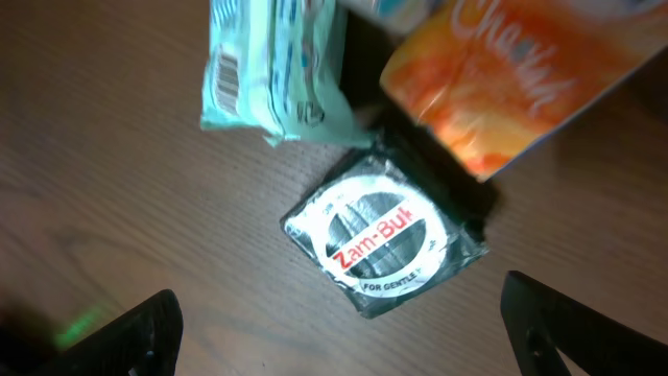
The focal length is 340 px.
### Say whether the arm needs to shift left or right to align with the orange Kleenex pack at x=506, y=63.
right

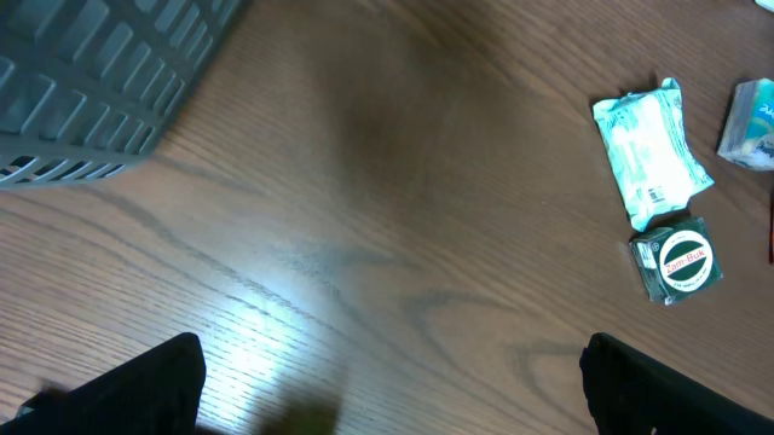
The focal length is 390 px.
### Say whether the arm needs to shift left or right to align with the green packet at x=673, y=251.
right

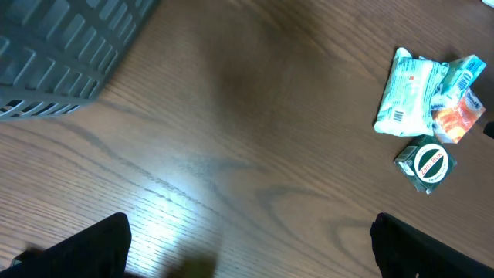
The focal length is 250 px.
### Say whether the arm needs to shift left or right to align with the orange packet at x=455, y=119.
right

